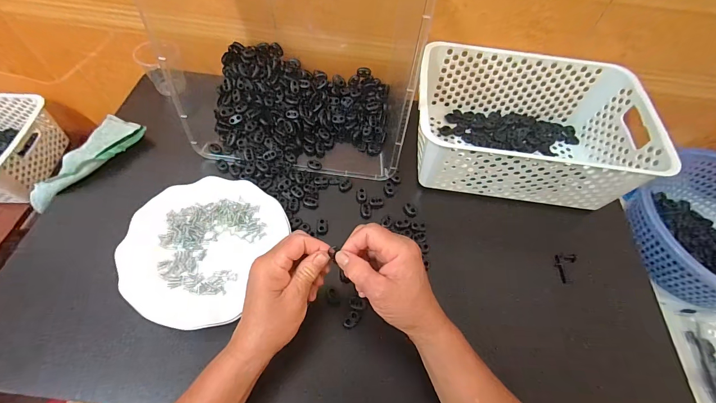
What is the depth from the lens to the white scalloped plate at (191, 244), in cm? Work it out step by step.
Edges: (126, 232), (291, 230)
Actual size parallel to the image plane ≈ 20.0 cm
Apparent size = √((291 − 126)² + (232 − 230)²) = 165 px
Focal length ≈ 320 px
Distance = focal length × actual size / apparent size = 320 × 20.0 / 165 = 38.8 cm
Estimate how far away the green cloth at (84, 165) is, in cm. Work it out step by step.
Edges: (30, 204), (137, 124)
Actual size parallel to the image plane ≈ 19.1 cm
Apparent size = √((137 − 30)² + (204 − 124)²) = 134 px
Distance = focal length × actual size / apparent size = 320 × 19.1 / 134 = 45.6 cm
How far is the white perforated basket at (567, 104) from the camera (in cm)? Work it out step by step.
Edges: (417, 128), (681, 164)
Actual size parallel to the image plane ≈ 38.9 cm
Apparent size = √((681 − 417)² + (164 − 128)²) = 266 px
Distance = focal length × actual size / apparent size = 320 × 38.9 / 266 = 46.8 cm
